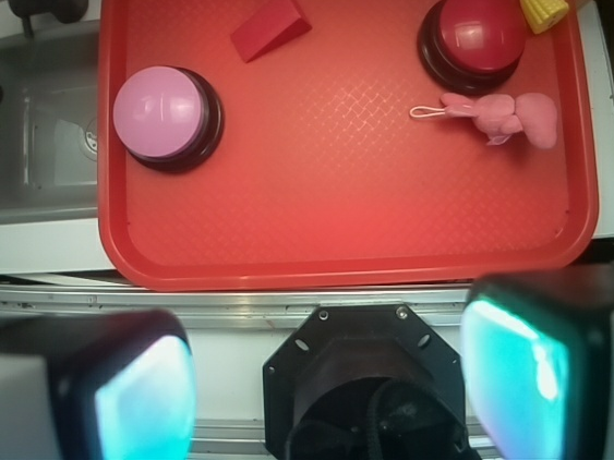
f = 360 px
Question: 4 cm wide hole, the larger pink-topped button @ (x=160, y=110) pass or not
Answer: No.

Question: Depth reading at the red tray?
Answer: It's 29.5 cm away.

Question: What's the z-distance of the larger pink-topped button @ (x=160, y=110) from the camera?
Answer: Approximately 26.9 cm.

